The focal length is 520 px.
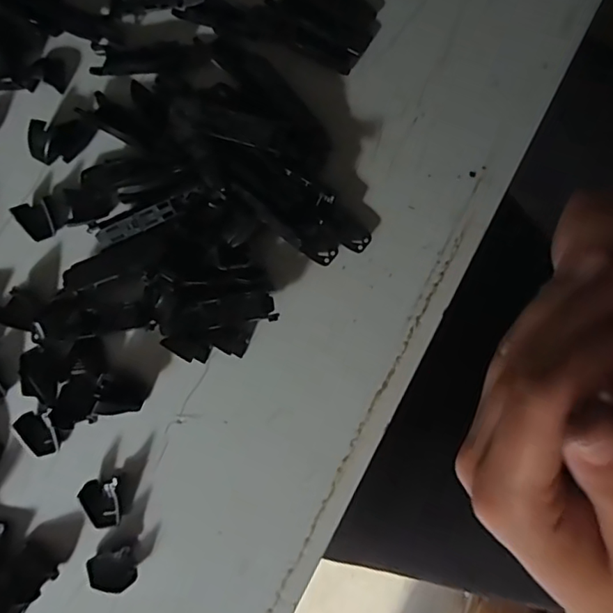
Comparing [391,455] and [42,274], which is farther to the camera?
[391,455]

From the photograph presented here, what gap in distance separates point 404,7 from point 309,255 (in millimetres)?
158

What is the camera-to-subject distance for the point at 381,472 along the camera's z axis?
450 mm

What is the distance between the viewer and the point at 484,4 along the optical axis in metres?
0.284

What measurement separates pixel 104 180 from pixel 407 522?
33.8cm

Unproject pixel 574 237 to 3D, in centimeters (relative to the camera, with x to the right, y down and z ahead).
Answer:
(10.2, -2.6, 19.1)

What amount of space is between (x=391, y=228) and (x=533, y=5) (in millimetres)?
162

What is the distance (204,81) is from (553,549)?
0.273 meters

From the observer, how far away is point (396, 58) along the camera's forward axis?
0.283 metres

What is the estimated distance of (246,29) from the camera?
0.285 m

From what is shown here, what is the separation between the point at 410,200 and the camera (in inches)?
11.14

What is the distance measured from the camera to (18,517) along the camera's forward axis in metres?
0.293

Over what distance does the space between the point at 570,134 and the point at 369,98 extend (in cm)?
19.5

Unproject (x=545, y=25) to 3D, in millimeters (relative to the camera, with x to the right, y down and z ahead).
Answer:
(141, -164, 279)

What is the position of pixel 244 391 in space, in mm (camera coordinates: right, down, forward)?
(-31, 43, 287)

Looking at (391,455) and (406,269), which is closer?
(406,269)

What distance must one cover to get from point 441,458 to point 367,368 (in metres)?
0.208

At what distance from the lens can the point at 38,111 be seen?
0.301 meters

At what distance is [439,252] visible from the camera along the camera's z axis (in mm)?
280

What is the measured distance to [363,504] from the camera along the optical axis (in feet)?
1.449
